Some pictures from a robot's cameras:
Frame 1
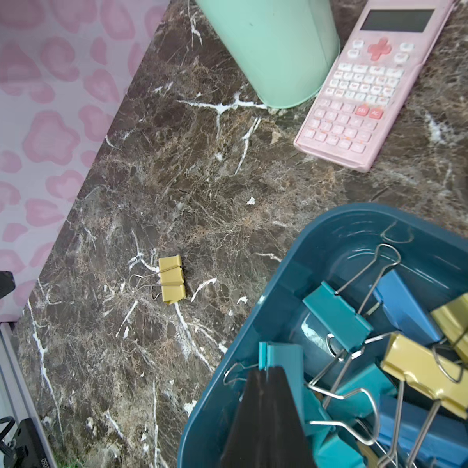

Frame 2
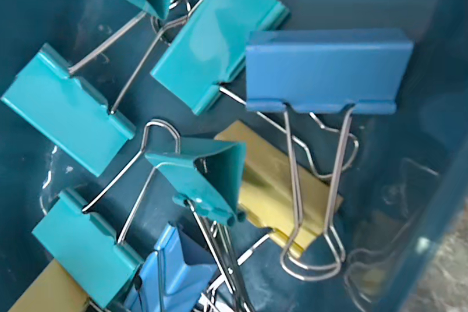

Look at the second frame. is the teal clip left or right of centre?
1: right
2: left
2
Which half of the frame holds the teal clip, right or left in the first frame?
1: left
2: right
2
